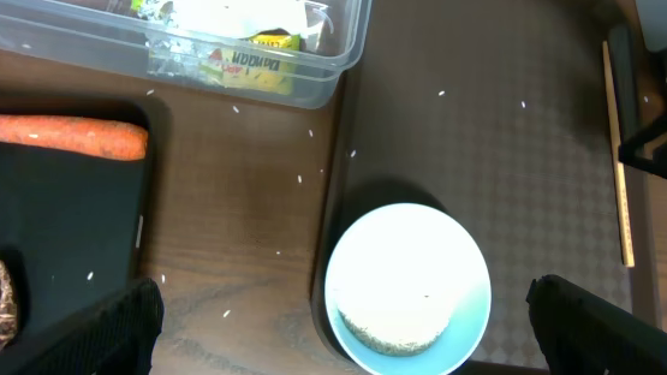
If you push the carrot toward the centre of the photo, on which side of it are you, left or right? Left.
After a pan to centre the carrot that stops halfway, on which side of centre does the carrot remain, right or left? Left.
